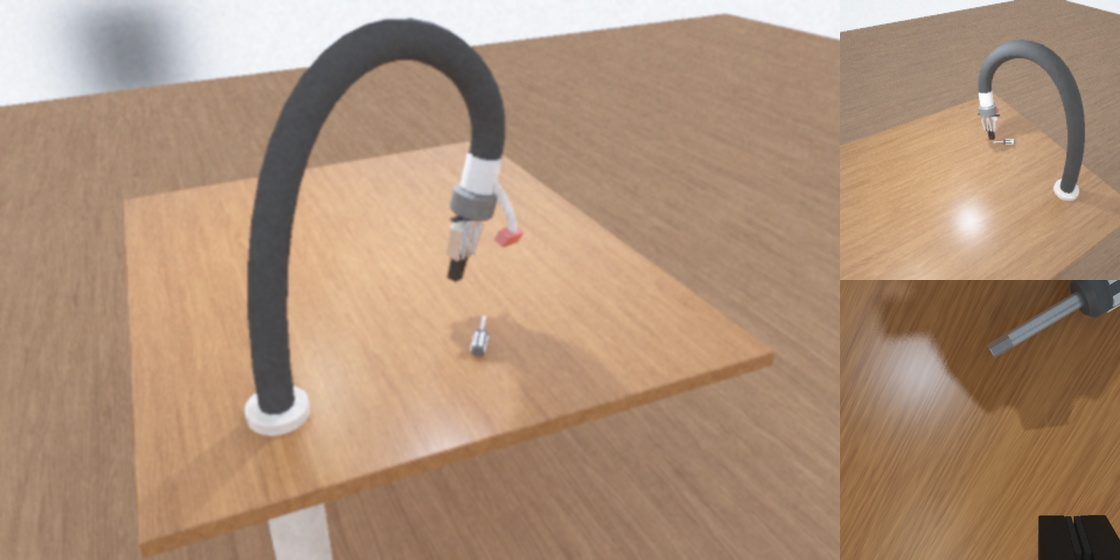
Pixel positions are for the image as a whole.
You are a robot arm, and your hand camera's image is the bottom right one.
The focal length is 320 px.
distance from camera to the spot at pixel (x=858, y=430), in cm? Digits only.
16.3
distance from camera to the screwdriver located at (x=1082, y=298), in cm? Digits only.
13.5
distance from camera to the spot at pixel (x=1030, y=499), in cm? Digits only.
19.1
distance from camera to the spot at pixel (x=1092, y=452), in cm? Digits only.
18.3
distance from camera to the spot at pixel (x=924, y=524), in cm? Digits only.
18.9
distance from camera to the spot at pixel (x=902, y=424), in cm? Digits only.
16.4
